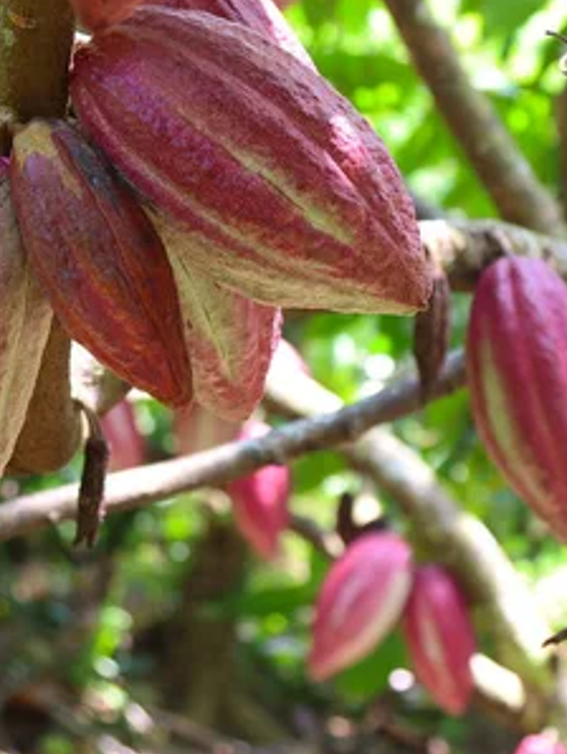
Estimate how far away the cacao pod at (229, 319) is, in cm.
69.6
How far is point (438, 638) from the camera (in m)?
1.63
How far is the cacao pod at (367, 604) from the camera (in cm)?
170.4
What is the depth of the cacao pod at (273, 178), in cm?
62.1
